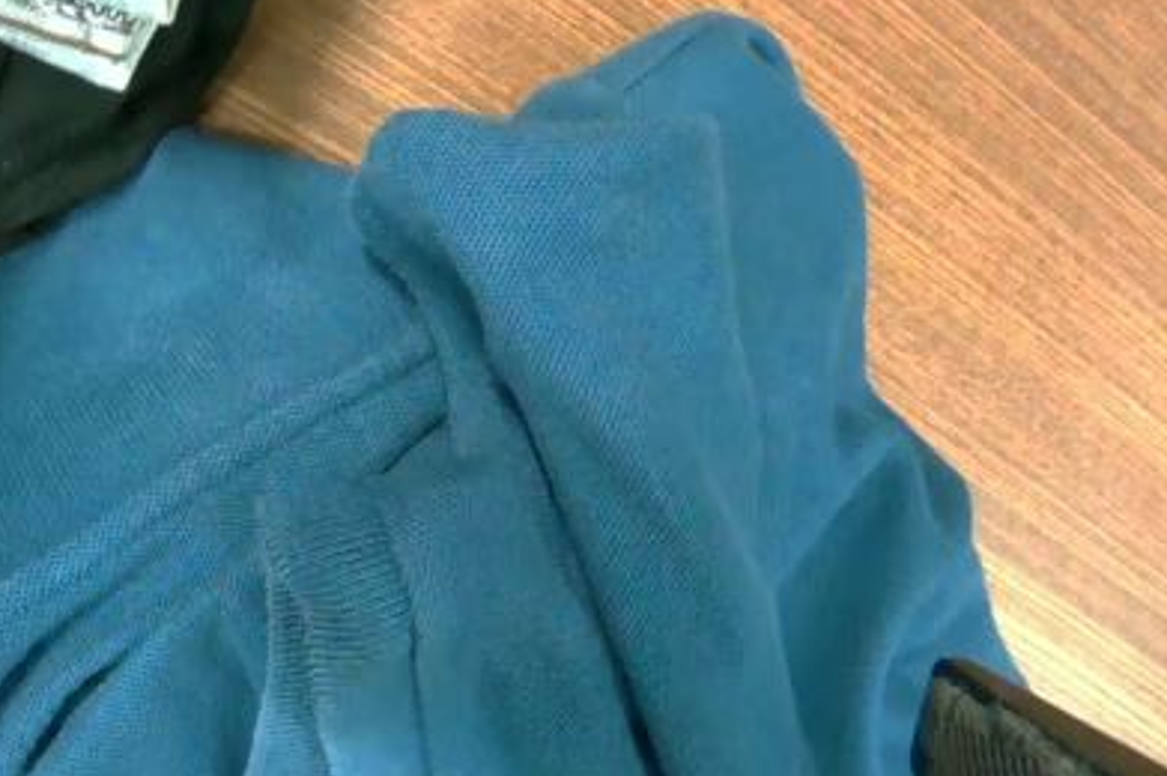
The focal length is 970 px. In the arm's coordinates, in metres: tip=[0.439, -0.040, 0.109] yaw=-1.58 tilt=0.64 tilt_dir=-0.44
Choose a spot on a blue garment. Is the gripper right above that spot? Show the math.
Blue garment: pixel (392, 493)
Spot straight below the gripper: (330, 620)
Offset right in the image ≈ 0.012 m
Offset up in the image ≈ 0.020 m
Image right, in the arm's axes = (cos(yaw), sin(yaw)) = (cos(-1.58), sin(-1.58)) = (-0.009, -1.000)
Image up, in the arm's axes = (-sin(yaw), cos(yaw)) = (1.000, -0.009)
Move = offset right * image right + offset up * image up = 0.012 * (-0.009, -1.000) + 0.020 * (1.000, -0.009) = (0.020, -0.012) m
Goal = tip + move = (0.439, -0.040) + (0.020, -0.012) = (0.459, -0.052) m
Distance to move = sqrt(0.020^2 + (-0.012)^2) = 0.023 m
Lined up (within 0.02 m)? 0.023 >= 0.02, so no
